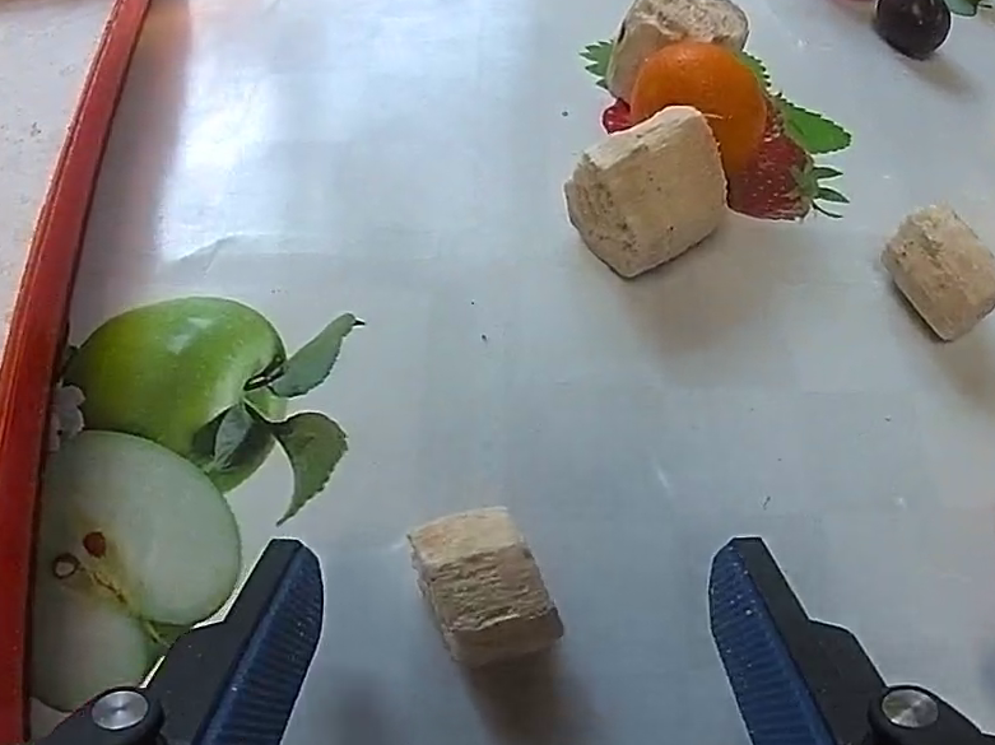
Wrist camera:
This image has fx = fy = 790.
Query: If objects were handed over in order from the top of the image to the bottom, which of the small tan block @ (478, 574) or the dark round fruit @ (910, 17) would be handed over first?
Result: the dark round fruit
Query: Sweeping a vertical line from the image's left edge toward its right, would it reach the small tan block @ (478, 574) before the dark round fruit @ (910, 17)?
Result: yes
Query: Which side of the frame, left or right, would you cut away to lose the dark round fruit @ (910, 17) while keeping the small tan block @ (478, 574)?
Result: right
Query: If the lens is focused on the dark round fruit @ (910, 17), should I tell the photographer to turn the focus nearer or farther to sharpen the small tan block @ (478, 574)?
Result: nearer
